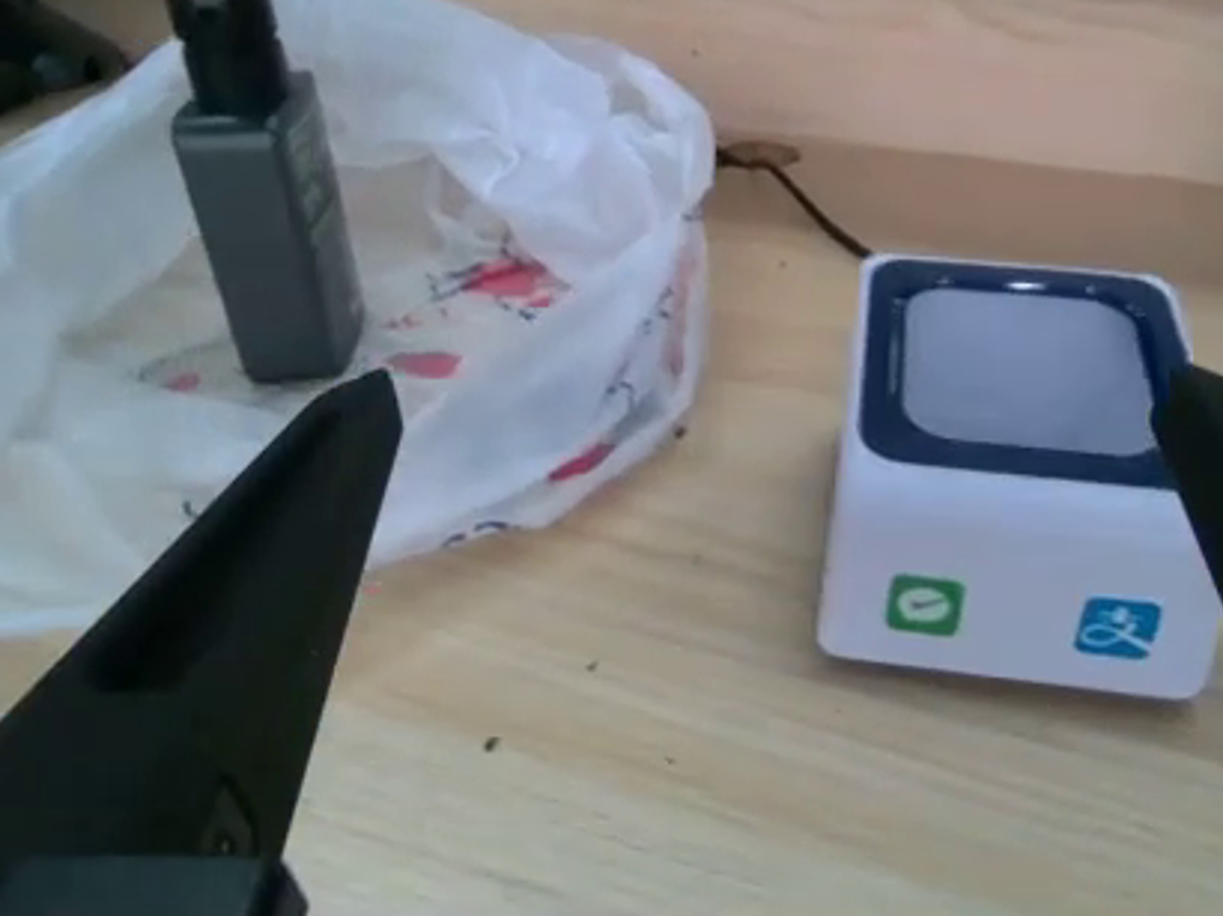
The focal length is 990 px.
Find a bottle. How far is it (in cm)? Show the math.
Position in the image: (249, 126)
Opposite edges: (188, 195), (333, 162)
Apparent size = √((333 - 188)² + (195 - 162)²) = 149 px
Actual size ≈ 5.3 cm
Distance = focal length × actual size / apparent size = 990 × 5.3 / 149 = 35.2 cm
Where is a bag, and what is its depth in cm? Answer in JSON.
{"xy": [16, 407], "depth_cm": 31.1}
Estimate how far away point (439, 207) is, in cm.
47.6
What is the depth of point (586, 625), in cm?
27.7
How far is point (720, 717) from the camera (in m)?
0.252
